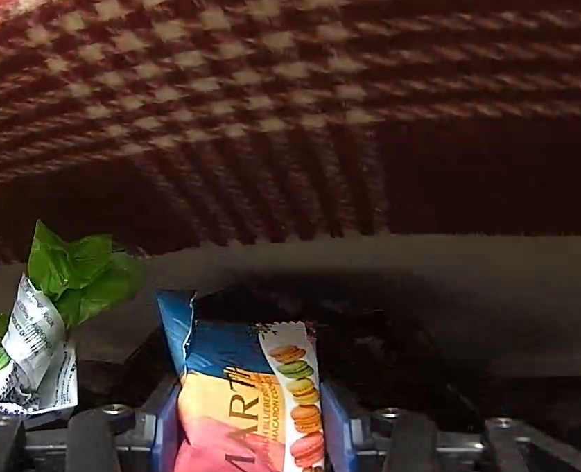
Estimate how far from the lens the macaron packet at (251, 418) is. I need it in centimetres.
12.1 cm
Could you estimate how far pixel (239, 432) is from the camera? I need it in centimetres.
11.8 cm
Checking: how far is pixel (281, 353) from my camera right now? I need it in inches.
5.7 in
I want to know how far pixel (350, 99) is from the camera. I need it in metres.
0.141 m
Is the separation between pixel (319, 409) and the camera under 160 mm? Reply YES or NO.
YES
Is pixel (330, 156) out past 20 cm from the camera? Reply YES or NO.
NO
